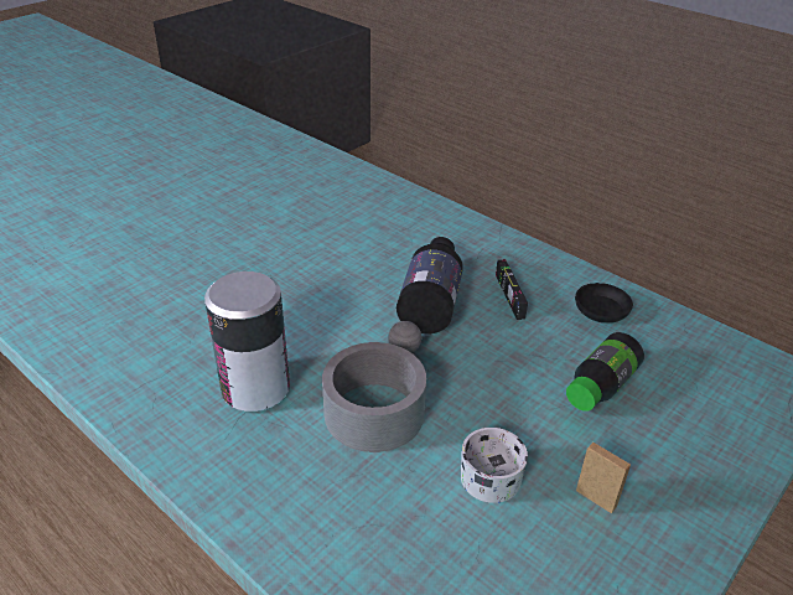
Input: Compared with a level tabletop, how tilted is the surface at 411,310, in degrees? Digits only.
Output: 90
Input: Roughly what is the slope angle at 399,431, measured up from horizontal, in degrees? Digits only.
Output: 90
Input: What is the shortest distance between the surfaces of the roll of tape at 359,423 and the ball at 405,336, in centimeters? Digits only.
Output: 3.0
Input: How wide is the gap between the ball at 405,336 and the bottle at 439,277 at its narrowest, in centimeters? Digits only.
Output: 1.3
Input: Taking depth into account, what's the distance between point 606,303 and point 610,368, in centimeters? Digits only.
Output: 15.6
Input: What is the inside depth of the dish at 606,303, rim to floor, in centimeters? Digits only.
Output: 1.2
